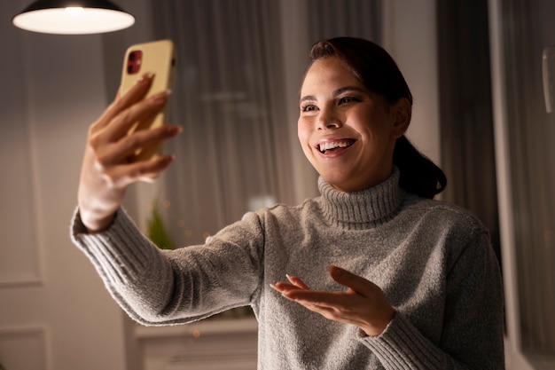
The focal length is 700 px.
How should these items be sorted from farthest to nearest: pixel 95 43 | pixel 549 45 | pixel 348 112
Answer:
pixel 95 43, pixel 549 45, pixel 348 112

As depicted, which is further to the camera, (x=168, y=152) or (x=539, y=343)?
(x=168, y=152)

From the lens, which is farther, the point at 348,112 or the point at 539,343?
the point at 539,343

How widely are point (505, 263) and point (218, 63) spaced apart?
165cm

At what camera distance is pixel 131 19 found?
2154mm

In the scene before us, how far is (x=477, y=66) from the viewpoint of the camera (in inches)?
116

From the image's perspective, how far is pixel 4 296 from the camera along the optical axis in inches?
130

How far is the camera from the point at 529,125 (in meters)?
2.11

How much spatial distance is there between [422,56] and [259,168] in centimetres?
103

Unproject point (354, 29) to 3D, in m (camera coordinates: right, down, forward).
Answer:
(0.35, -0.71, 3.18)

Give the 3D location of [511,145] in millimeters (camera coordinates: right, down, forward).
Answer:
(798, -133, 2385)

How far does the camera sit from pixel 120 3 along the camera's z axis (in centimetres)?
340

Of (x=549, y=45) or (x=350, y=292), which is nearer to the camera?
(x=350, y=292)

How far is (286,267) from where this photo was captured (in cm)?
132

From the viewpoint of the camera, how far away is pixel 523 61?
2.13m

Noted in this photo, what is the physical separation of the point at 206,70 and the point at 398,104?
215cm

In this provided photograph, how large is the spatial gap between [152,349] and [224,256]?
2.31 meters

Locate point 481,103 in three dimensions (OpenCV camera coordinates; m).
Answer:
(0.87, -0.35, 2.96)

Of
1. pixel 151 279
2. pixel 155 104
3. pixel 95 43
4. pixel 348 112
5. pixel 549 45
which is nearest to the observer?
pixel 155 104

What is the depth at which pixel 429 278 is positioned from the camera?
121 cm

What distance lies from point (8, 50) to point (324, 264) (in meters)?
2.45

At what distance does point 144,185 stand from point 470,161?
1.57 m

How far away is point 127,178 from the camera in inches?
34.6
